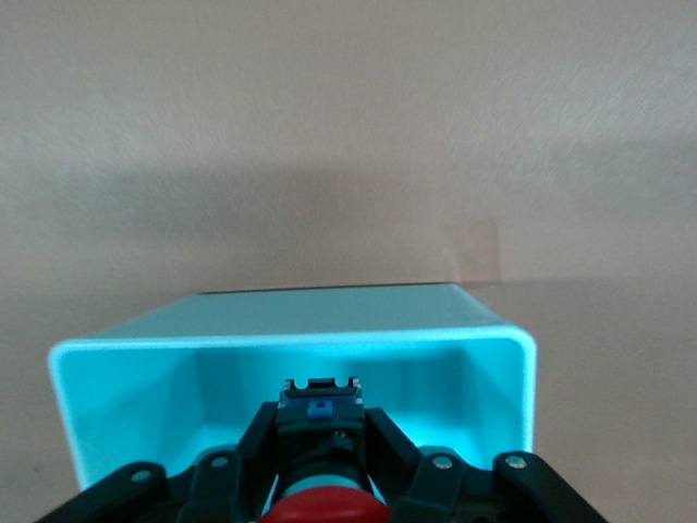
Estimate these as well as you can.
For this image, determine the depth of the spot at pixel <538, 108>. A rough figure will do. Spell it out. one hundred seventy-one millimetres
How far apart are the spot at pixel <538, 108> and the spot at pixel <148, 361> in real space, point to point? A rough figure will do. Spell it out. one hundred eighty-eight millimetres
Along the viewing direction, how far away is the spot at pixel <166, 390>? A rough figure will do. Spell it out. one hundred eighty millimetres
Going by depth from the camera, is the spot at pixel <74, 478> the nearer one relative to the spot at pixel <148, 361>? no
